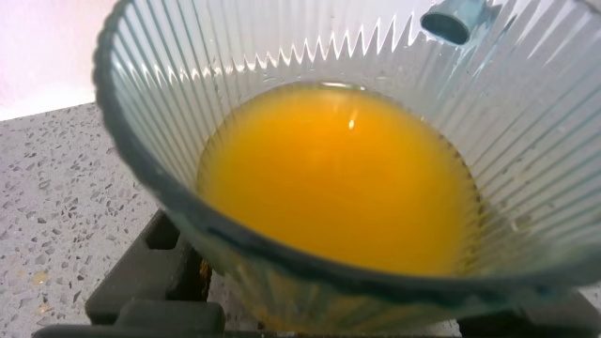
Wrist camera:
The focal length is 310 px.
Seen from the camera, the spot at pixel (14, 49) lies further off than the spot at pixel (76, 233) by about 2.1cm.
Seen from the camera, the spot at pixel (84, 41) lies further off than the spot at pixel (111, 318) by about 10.4cm.
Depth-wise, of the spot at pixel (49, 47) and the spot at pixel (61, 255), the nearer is the spot at pixel (61, 255).
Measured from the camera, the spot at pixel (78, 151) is 16.2cm away.
